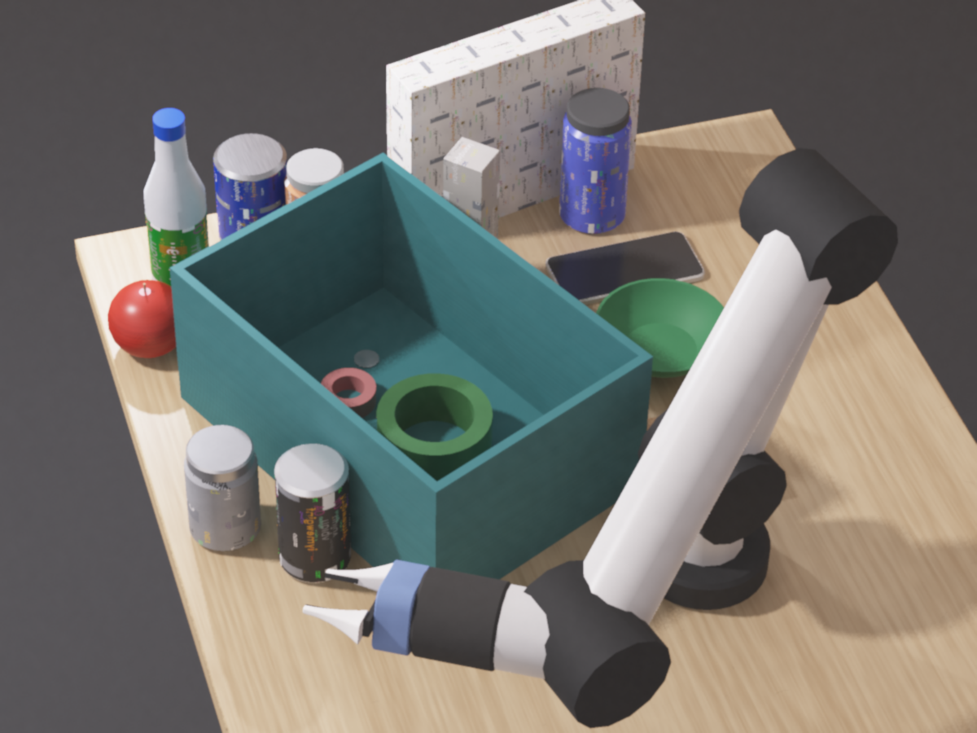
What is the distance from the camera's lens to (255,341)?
249.5cm

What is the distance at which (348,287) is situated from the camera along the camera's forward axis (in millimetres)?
2754

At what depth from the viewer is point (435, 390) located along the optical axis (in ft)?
8.628

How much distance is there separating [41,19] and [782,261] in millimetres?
2104

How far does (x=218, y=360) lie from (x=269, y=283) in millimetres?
123

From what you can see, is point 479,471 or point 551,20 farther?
point 551,20

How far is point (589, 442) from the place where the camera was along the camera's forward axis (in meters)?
2.494

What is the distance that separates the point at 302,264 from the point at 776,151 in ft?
1.919

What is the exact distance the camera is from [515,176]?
285.3 centimetres

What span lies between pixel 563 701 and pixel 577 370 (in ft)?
1.571

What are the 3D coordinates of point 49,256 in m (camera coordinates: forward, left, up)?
(3.731, 0.597, 0.150)

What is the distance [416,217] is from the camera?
2679 mm

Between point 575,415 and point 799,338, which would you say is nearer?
point 799,338

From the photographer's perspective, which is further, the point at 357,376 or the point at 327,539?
the point at 357,376

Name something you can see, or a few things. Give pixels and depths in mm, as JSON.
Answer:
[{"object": "can", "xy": [313, 511], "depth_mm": 2438}, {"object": "bottle", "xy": [173, 199], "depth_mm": 2662}]

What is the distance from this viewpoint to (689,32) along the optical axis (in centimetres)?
411.9

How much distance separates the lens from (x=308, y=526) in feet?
8.044

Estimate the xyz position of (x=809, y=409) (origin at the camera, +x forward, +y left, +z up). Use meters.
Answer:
(2.684, -0.314, -0.042)
